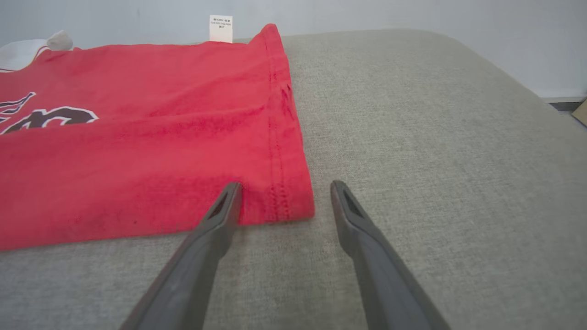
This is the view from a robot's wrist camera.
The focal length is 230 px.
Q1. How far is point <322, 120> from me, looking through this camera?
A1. 16.1 cm.

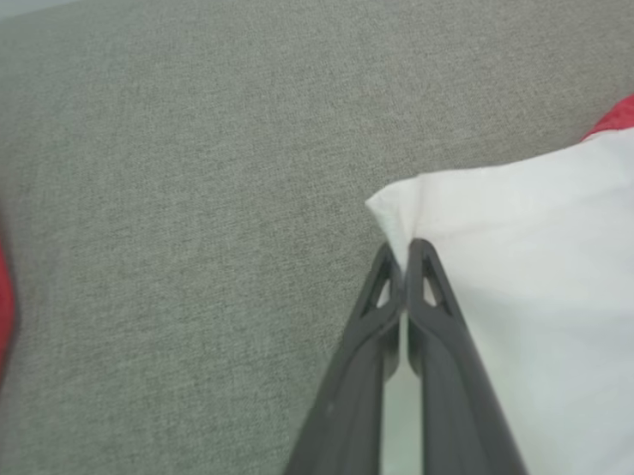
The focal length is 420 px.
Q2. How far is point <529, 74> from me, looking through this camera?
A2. 18.1 cm.

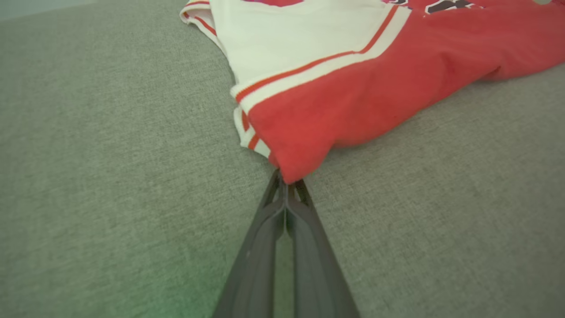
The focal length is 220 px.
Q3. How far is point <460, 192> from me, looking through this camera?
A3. 11.2 cm.

